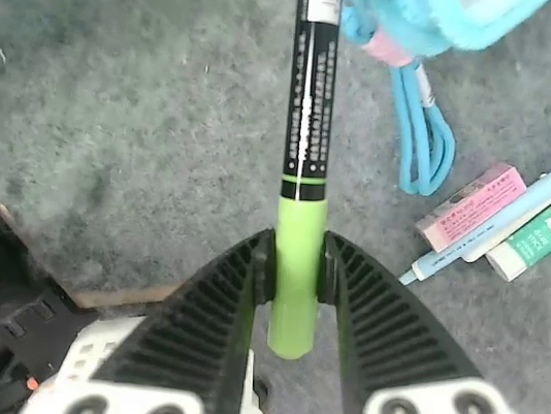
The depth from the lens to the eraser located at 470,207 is 10 inches.
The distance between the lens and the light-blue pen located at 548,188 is 10 inches.
